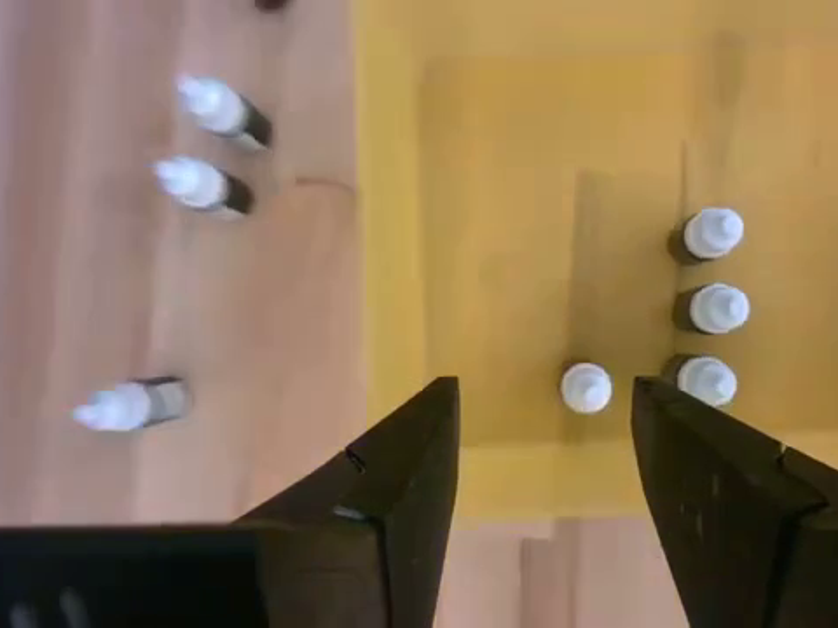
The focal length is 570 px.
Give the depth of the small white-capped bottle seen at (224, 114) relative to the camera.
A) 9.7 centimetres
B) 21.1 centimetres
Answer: B
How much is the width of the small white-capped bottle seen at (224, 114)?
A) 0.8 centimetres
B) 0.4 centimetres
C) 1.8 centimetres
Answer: C
